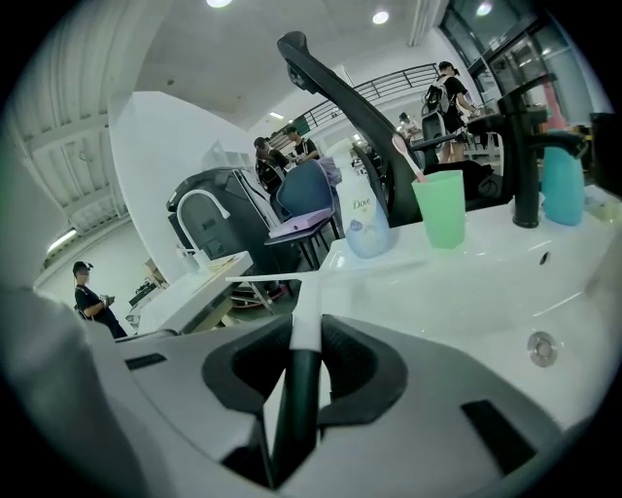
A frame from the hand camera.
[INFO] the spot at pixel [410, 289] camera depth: 13.7 cm
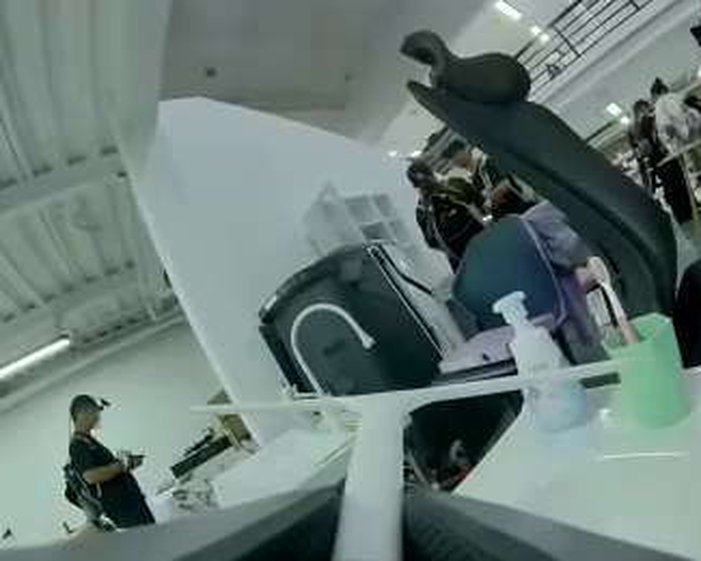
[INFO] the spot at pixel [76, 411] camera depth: 157.7 cm
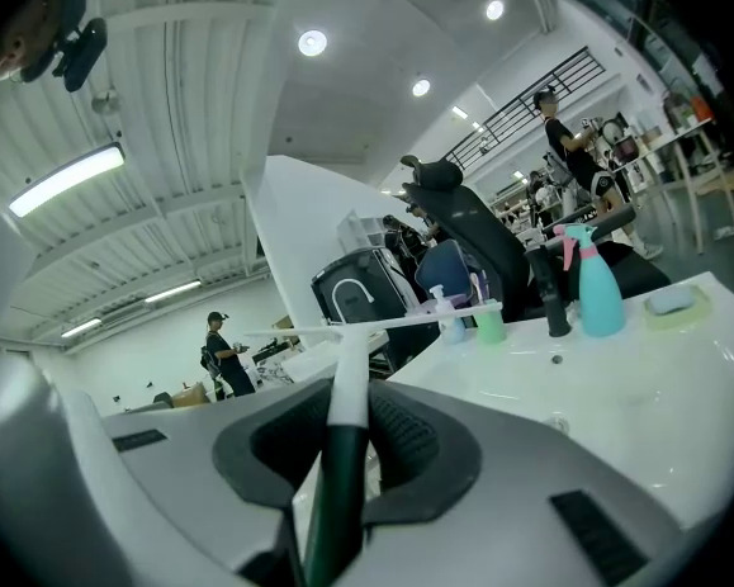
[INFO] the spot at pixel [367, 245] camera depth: 257.4 cm
